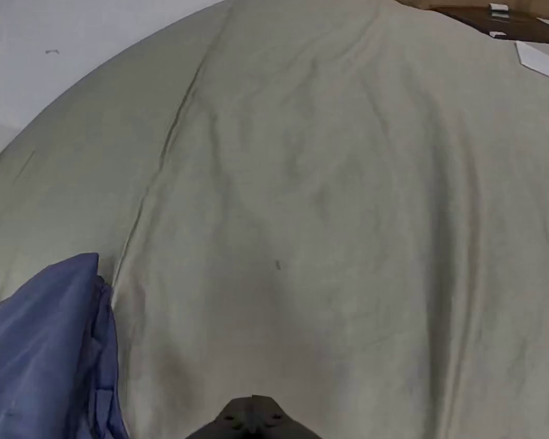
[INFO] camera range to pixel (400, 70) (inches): 11
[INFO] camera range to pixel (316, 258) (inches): 7
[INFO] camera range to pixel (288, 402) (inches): 5
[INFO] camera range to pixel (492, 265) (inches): 6
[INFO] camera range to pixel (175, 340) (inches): 7
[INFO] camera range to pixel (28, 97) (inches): 33
